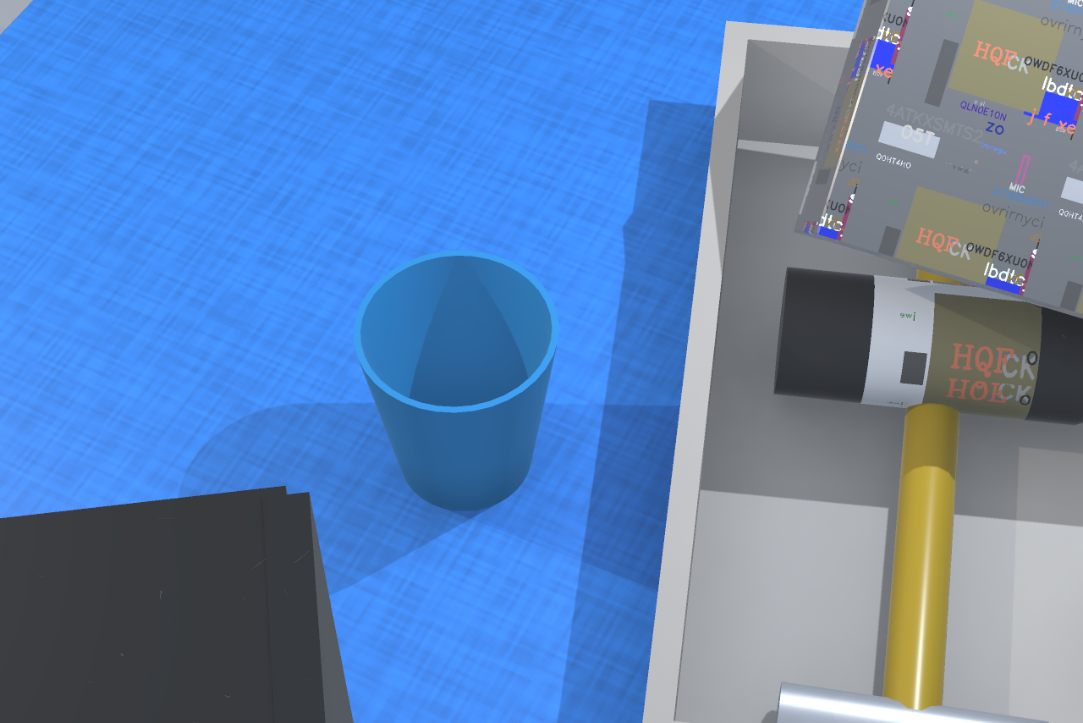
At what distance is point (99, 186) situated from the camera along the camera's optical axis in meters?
1.04

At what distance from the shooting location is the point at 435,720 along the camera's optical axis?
85.0 centimetres

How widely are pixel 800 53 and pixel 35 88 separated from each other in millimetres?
413

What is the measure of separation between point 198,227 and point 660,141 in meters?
0.24

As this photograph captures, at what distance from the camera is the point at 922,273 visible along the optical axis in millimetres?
965

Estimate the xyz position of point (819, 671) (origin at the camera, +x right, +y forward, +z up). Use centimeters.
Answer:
(12.0, 85.8, -13.4)

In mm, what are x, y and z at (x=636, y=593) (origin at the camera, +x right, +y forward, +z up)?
(42, 886, -103)

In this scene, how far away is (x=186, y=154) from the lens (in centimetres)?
105.0

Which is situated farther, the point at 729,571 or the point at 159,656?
the point at 729,571

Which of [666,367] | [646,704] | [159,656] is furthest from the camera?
[666,367]

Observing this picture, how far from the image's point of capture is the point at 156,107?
42.16 inches

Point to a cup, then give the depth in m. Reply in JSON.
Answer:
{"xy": [459, 359], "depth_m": 0.925}

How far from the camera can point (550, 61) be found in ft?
3.57

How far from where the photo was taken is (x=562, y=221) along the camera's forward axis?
1019 mm

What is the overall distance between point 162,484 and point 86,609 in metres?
0.36

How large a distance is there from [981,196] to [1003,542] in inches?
6.55

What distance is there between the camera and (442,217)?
3.351 ft

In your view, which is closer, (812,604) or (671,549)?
(671,549)
